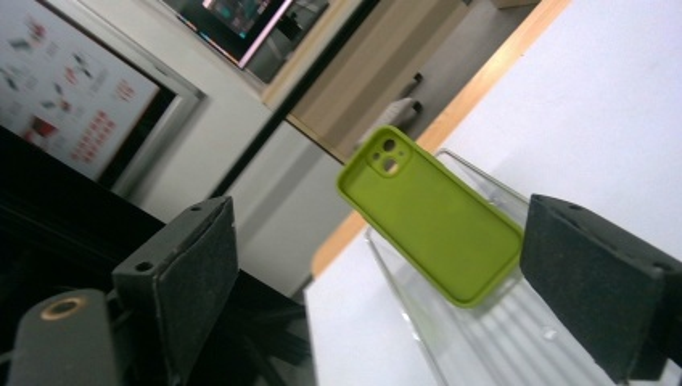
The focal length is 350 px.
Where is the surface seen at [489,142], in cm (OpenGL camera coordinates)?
(15.4, 5.2, -36.2)

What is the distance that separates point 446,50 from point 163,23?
5.059ft

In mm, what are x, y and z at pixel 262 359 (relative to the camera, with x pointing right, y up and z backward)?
(-294, -621, -1291)

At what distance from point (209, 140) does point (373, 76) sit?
0.698 metres

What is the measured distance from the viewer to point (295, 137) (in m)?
1.418

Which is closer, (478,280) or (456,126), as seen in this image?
(478,280)

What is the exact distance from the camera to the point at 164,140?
1301 millimetres

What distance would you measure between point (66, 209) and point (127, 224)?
0.180 m

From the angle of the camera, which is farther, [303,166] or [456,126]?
[303,166]

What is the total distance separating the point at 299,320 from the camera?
1.490m

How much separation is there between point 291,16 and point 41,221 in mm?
1391

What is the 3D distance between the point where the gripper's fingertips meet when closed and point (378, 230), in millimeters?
181

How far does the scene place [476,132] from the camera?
0.389 m

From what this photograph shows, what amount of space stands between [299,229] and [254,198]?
247 mm

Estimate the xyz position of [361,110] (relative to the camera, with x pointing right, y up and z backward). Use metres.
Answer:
(0.079, 0.345, -1.464)

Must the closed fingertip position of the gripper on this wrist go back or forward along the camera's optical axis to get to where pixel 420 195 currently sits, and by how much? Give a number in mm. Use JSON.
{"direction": "forward", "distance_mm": 173}

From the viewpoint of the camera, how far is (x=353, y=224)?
1.726 feet

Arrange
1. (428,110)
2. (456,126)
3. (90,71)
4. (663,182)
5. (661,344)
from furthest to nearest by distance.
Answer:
1. (428,110)
2. (90,71)
3. (456,126)
4. (663,182)
5. (661,344)

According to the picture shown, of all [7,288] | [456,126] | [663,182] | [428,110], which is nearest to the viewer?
[663,182]

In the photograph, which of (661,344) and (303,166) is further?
(303,166)

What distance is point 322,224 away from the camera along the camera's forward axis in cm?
159.0

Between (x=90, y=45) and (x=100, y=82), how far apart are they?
0.118 meters

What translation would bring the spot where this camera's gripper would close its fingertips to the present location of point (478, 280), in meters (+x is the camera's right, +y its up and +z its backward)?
(0.093, -0.059, -0.147)

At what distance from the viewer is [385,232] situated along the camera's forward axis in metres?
0.292

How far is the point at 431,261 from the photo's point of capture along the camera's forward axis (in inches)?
10.86

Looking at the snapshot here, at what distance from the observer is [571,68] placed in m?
0.332

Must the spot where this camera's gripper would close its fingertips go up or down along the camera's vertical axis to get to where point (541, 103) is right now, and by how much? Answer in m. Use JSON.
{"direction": "up", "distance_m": 0.094}
